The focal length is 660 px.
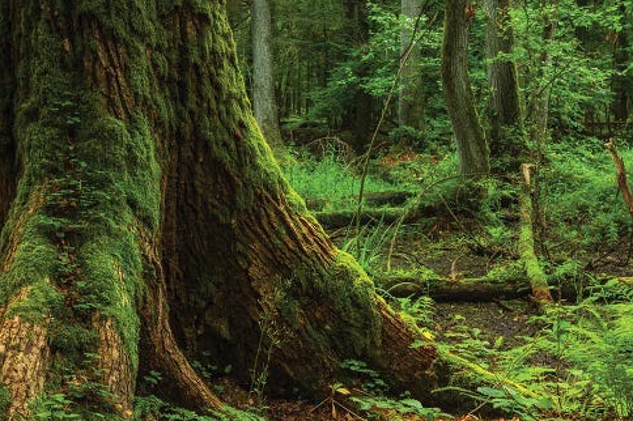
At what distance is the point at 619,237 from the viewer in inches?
360

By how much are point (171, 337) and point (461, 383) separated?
6.04 ft

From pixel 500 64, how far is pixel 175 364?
11219 mm

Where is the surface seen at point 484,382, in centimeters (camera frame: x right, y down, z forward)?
(106, 108, 411)

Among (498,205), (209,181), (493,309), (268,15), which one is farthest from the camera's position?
(268,15)

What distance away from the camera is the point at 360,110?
2082 centimetres

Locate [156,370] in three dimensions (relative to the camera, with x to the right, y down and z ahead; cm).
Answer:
(-77, 77, 321)

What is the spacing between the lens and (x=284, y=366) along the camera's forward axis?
3853mm

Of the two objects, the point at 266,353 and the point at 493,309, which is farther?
the point at 493,309

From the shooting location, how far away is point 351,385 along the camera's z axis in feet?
13.0

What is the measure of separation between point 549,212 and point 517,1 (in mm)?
4773

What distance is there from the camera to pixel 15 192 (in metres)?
3.41

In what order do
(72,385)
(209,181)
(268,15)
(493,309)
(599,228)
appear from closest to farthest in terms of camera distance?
(72,385), (209,181), (493,309), (599,228), (268,15)

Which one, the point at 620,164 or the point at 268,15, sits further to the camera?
the point at 268,15

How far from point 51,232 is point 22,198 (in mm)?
311

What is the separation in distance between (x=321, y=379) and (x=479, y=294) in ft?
12.7

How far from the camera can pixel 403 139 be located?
18.2 meters

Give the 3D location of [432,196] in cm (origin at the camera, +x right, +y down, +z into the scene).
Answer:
(183, -22, 1039)

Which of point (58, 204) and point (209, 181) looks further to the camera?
point (209, 181)

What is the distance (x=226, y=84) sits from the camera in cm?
383

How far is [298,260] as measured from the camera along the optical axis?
156 inches

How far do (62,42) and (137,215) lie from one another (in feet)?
3.09

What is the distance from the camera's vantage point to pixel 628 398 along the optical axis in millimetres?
3500
